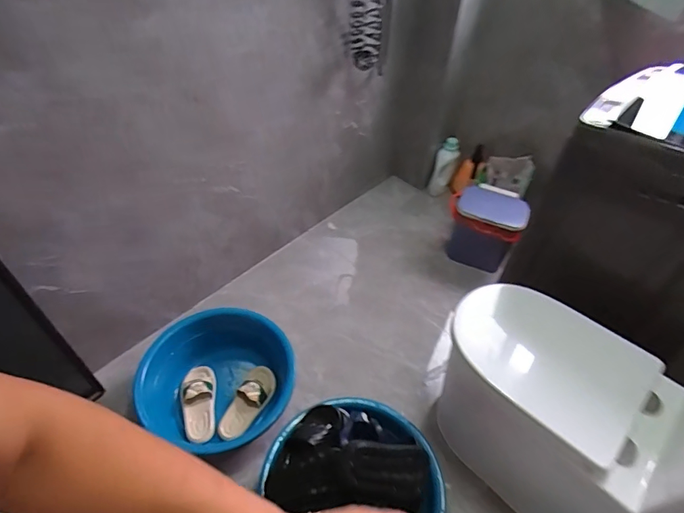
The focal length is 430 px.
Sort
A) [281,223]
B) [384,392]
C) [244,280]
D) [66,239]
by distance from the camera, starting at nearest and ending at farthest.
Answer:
[66,239]
[384,392]
[244,280]
[281,223]

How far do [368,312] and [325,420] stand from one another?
604mm

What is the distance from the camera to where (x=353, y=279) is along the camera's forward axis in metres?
1.757

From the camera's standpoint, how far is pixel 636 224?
3.619ft

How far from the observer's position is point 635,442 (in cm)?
94.7

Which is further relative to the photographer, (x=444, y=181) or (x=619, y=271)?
(x=444, y=181)

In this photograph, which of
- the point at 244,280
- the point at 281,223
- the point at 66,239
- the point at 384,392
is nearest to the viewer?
the point at 66,239

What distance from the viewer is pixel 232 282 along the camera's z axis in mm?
1674

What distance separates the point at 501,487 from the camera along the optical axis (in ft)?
3.755

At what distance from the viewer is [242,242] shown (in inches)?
59.62

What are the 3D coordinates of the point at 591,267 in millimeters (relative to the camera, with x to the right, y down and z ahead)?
(704, 30, 1215)

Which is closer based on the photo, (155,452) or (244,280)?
(155,452)

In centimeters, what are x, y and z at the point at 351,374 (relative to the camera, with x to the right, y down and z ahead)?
(3.1, 40.0, 146.1)

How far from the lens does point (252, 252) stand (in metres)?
1.603

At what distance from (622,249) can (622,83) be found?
1.524 feet

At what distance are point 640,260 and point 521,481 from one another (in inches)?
25.46

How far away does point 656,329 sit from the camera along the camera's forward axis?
3.738 feet

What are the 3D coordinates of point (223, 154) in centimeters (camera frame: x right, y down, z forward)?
(-43.0, -37.3, 155.9)

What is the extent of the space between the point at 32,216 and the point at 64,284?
0.232 m

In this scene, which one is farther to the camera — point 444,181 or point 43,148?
point 444,181

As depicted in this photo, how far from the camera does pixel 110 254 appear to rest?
1280 mm

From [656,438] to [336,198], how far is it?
1.448m

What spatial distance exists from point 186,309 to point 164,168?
556 mm
